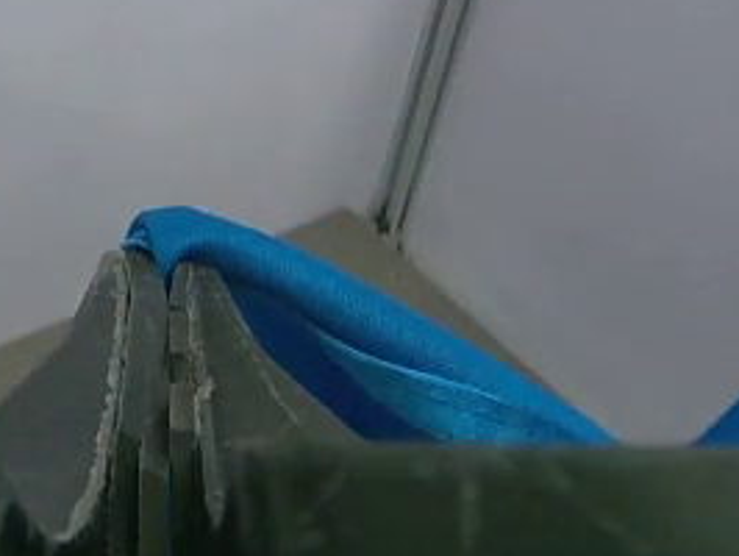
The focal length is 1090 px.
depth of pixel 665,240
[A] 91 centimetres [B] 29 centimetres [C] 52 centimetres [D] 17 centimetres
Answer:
A
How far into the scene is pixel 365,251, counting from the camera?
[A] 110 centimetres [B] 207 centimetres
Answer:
A
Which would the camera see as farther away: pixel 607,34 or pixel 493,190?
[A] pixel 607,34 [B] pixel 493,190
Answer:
B
